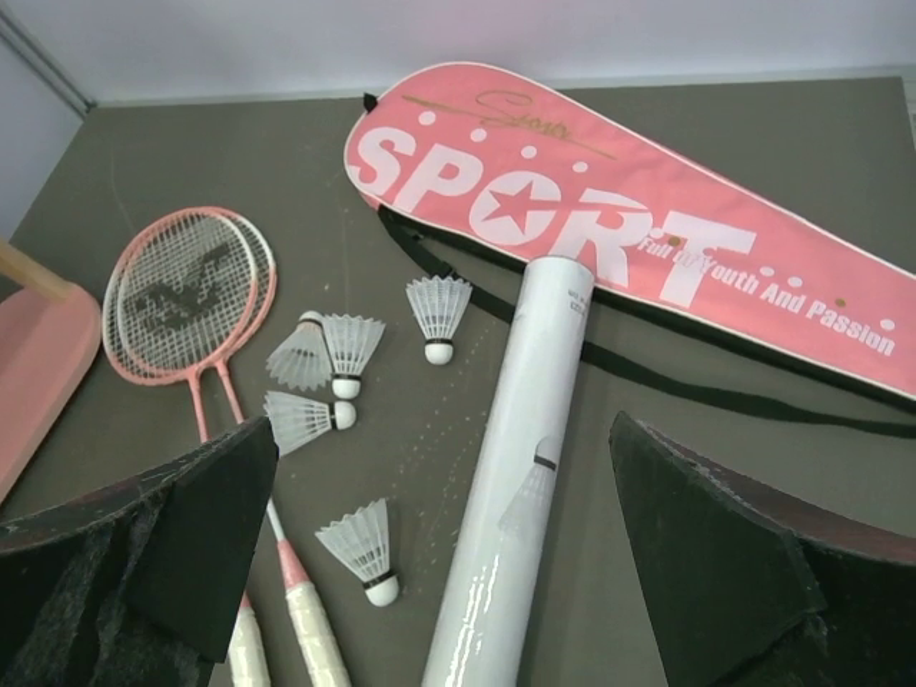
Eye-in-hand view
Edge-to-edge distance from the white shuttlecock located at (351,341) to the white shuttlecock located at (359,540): 0.108 m
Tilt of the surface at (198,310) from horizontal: 2 degrees
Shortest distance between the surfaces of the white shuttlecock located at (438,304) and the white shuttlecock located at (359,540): 0.134 m
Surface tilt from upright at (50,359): 89 degrees
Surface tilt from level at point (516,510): 21 degrees
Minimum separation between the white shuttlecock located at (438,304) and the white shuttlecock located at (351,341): 0.030 m
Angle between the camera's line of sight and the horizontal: 61 degrees
